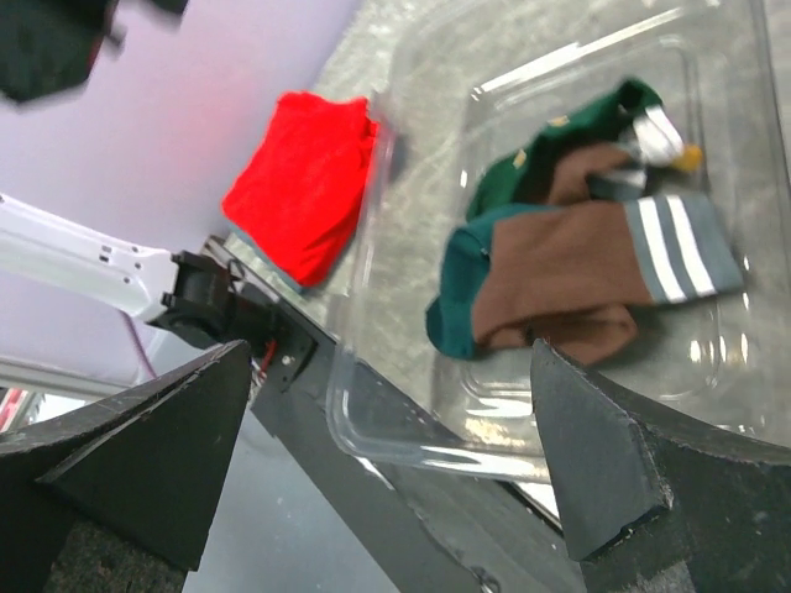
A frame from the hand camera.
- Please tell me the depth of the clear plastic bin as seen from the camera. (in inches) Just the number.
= 21.2
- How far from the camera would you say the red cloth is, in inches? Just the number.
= 23.7
